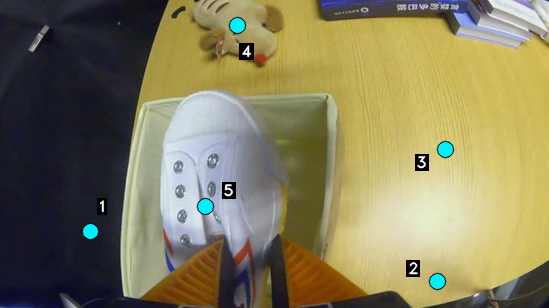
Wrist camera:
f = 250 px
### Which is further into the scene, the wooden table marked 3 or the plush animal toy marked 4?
plush animal toy

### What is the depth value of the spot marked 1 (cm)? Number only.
63.1

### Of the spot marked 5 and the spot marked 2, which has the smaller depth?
spot marked 5

